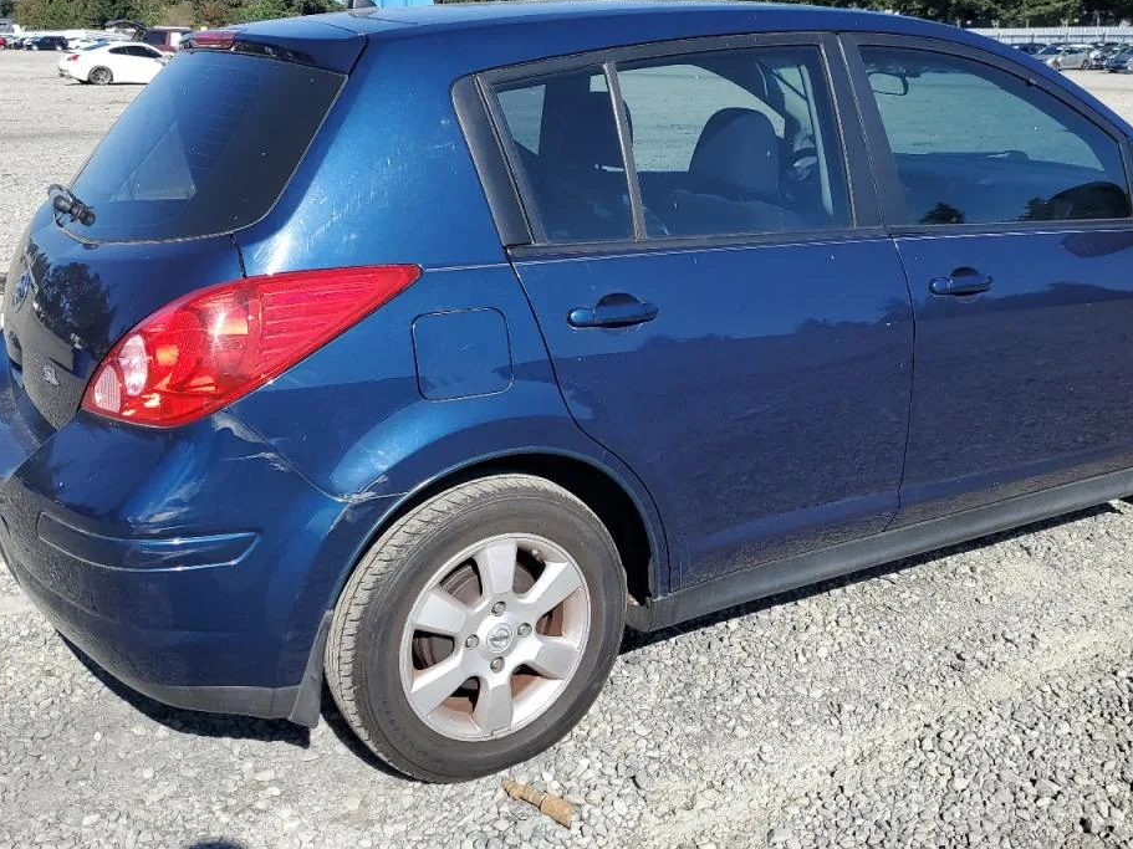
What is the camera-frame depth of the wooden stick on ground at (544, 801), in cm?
307.8
